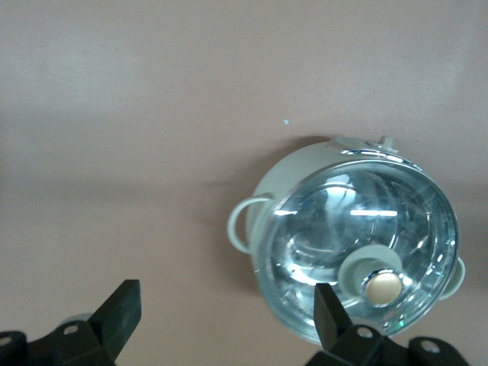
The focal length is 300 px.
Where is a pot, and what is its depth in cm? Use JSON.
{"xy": [346, 215], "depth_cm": 41.1}
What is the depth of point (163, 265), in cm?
47.7
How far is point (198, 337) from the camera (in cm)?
51.5
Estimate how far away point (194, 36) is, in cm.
39.4
